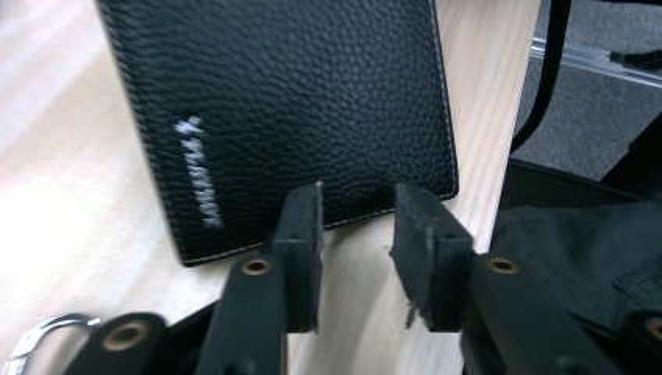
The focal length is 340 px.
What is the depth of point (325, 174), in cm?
11.7
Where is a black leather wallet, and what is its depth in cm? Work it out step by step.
Pixel: (288, 96)
Edge pixels: (141, 134), (440, 55)
Size in the image = √((440 − 141)² + (134 − 55)²) = 309 px
Actual size ≈ 10.5 cm
Distance from the camera = focal length × actual size ÷ size in the image = 340 × 10.5 ÷ 309 = 11.6 cm
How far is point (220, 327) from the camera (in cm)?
5.4
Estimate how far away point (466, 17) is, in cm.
16.9
